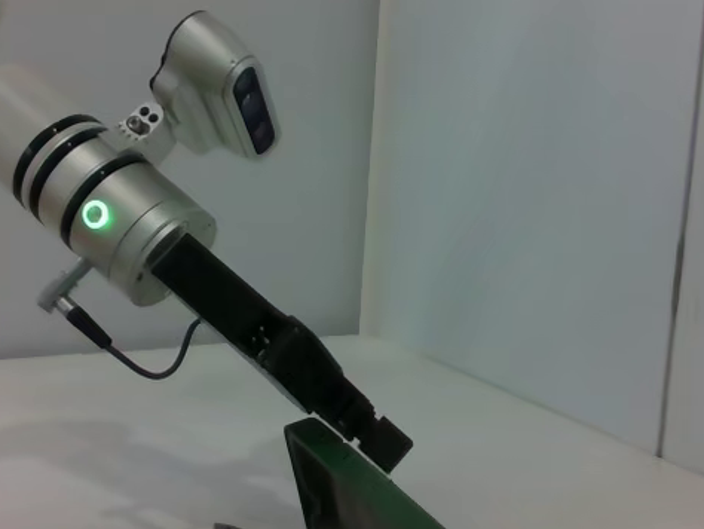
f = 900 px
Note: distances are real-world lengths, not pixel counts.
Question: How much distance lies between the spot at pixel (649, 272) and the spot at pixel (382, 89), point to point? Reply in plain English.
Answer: roughly 0.388 m

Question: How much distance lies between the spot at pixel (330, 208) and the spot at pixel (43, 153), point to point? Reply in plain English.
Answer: roughly 0.556 m

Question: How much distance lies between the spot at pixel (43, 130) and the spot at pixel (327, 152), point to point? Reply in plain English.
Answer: roughly 0.538 m

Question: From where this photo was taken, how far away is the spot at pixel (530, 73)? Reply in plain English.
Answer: Maybe 0.732 m.

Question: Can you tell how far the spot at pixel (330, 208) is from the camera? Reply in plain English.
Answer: Approximately 0.945 m.

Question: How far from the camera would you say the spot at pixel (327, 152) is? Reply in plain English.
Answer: About 0.927 m from the camera.

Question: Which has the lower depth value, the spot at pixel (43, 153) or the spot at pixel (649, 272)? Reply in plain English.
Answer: The spot at pixel (43, 153), by the look of it.

